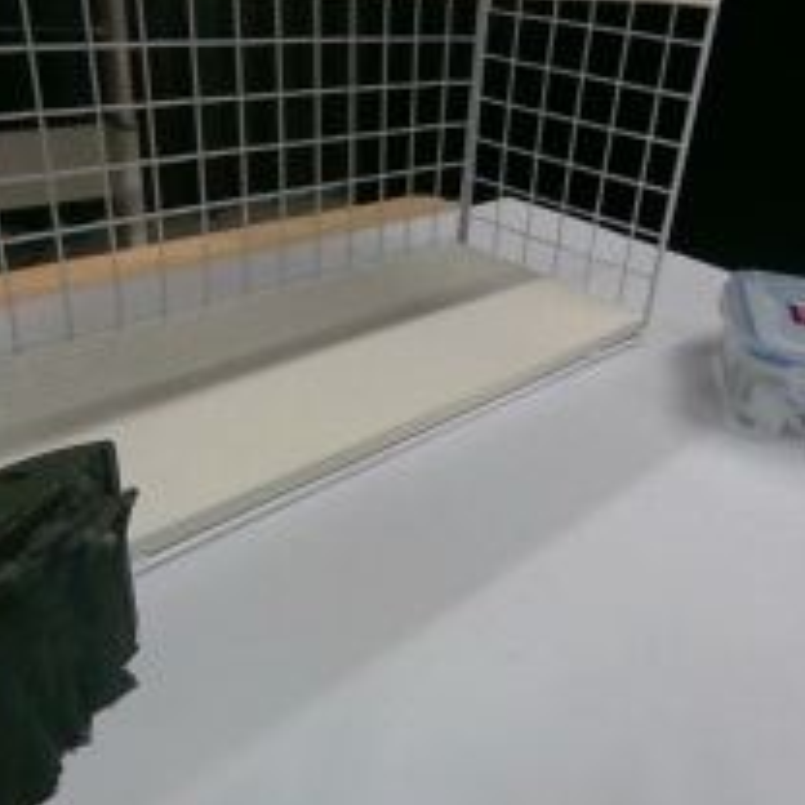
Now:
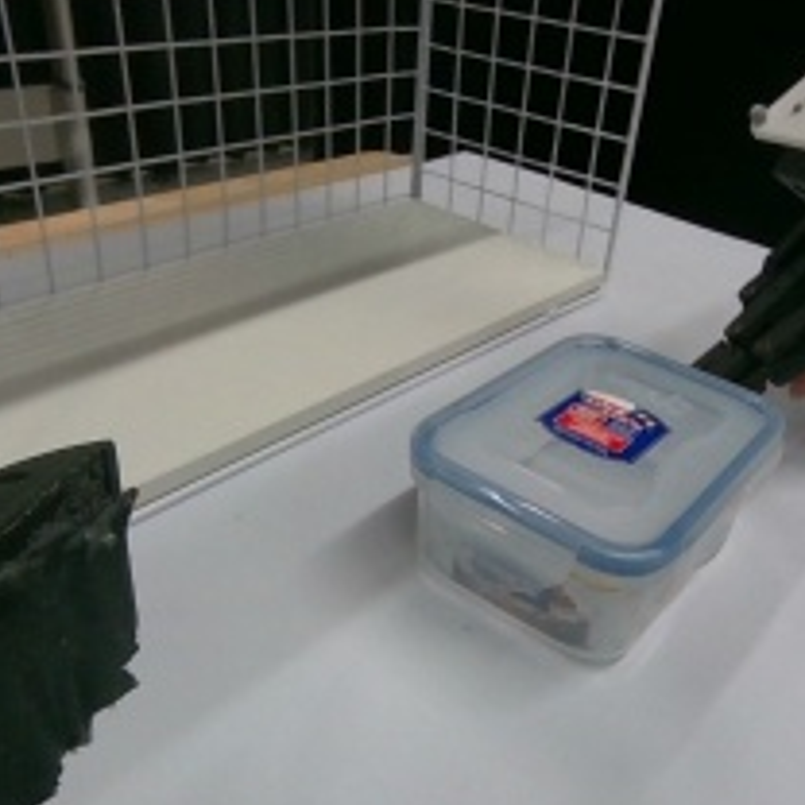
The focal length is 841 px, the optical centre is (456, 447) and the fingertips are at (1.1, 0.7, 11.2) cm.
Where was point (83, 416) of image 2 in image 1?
[147, 443]
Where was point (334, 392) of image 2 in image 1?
[387, 427]
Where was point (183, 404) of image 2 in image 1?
[242, 435]
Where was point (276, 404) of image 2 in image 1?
[331, 437]
